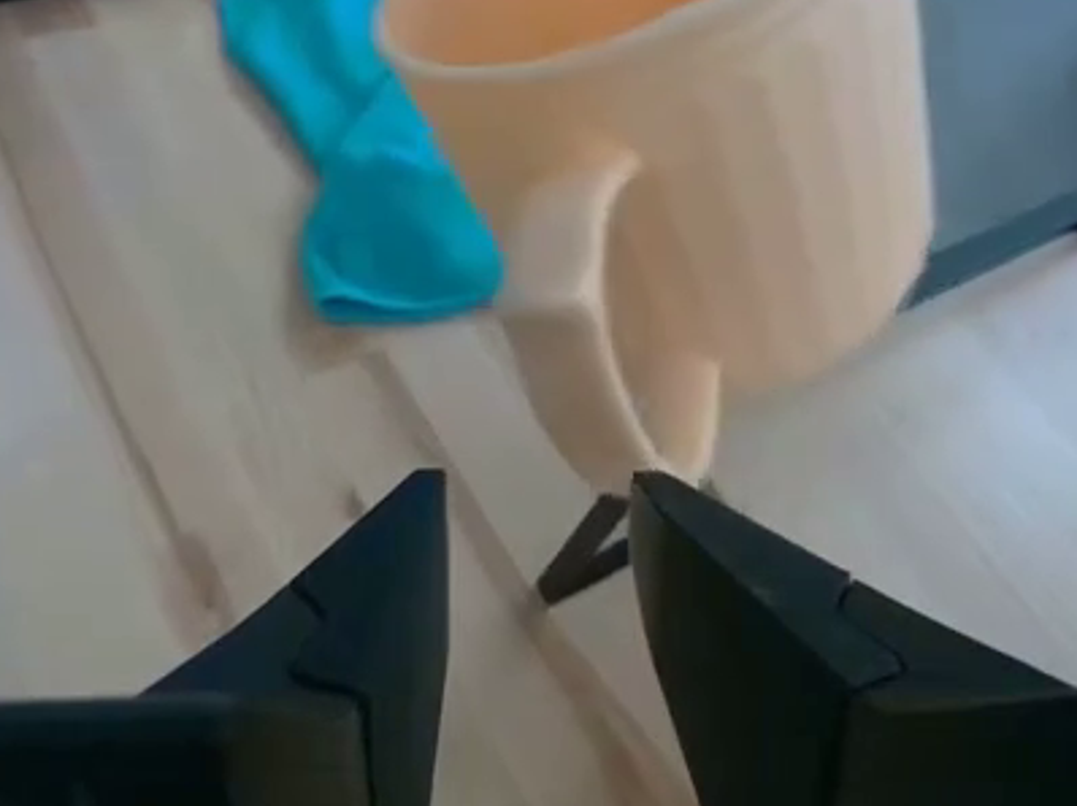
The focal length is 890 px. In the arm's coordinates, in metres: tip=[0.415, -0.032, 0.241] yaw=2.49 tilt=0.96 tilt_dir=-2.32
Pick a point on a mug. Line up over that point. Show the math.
Mug: at (718, 4)
Where the gripper would land: (405, 799)
Error right in the image ≈ 0.013 m
Error up in the image ≈ 0.052 m
Image right, in the arm's axes = (cos(yaw), sin(yaw)) = (cos(2.49), sin(2.49)) = (-0.795, 0.606)
Image up, in the arm's axes = (-sin(yaw), cos(yaw)) = (-0.606, -0.795)
Move = error right × image right + error up × image up = 0.013 × (-0.795, 0.606) + 0.052 × (-0.606, -0.795) = (-0.042, -0.033) m
Target = tip + move = (0.415, -0.032) + (-0.042, -0.033) = (0.373, -0.065) m
Distance to move = √((-0.042)² + (-0.033)²) = 0.053 m
Lined up already (within 0.02 m)? 0.053 ≥ 0.02, so no
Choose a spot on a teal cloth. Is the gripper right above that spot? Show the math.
Teal cloth: at (401, 252)
Where the gripper would land: (405, 799)
Error right in the image ≈ -0.016 m
Error up in the image ≈ 0.237 m
Image right, in the arm's axes = (cos(yaw), sin(yaw)) = (cos(2.49), sin(2.49)) = (-0.795, 0.606)
Image up, in the arm's axes = (-sin(yaw), cos(yaw)) = (-0.606, -0.795)
Move = error right × image right + error up × image up = -0.016 × (-0.795, 0.606) + 0.237 × (-0.606, -0.795) = (-0.131, -0.198) m
Target = tip + move = (0.415, -0.032) + (-0.131, -0.198) = (0.284, -0.230) m
Distance to move = √((-0.131)² + (-0.198)²) = 0.237 m
Lined up (within 0.02 m)? 0.237 ≥ 0.02, so no
